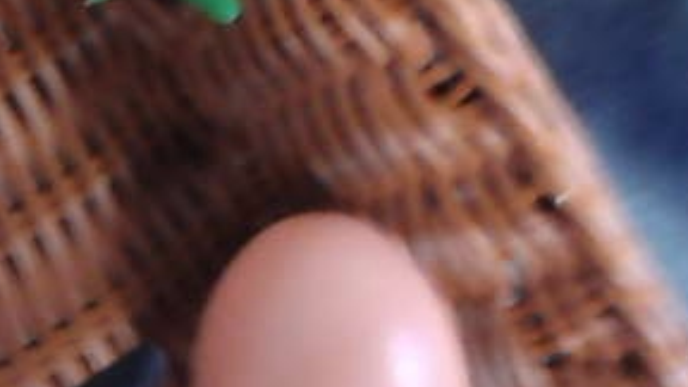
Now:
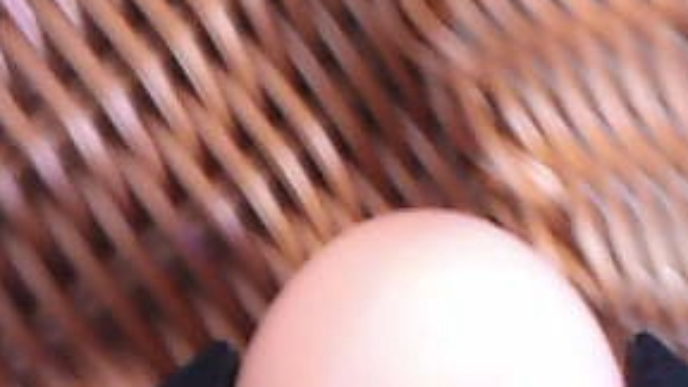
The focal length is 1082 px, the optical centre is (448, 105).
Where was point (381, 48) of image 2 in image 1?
[217, 220]
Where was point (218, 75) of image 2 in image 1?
[93, 230]
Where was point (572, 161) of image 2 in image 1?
hidden
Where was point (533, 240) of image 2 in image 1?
hidden
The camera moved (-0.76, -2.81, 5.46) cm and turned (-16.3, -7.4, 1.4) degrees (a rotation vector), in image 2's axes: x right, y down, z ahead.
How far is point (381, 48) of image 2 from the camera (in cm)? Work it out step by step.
In image 1: (217, 220)
Lens distortion: small
With the camera's turn undone = (217, 220) rotated by (16.3, 7.4, -1.4) degrees = (358, -86)
Disparity in y = -86 - 48 = -134 px
Pixels from centre = -86 - 105 = -191 px
Depth = (focal length × move down - pixels from centre × move ahead) / disparity = (1082 × (-2.81) - (-191) × 5.46) / (-134) = (-3040.42 - (-1042.86)) / (-134) = -1997.56 / (-134) = 14.9 cm
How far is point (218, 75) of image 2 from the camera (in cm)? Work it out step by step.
In image 1: (93, 230)
Lens distortion: small
With the camera's turn undone = (93, 230) rotated by (16.3, 7.4, -1.4) degrees = (241, -73)
Disparity in y = -73 - 75 = -148 px
Pixels from centre = -73 - 105 = -178 px
Depth = (focal length × move down - pixels from centre × move ahead) / disparity = (1082 × (-2.81) - (-178) × 5.46) / (-148) = (-3040.42 - (-971.88)) / (-148) = -2068.54 / (-148) = 14.0 cm
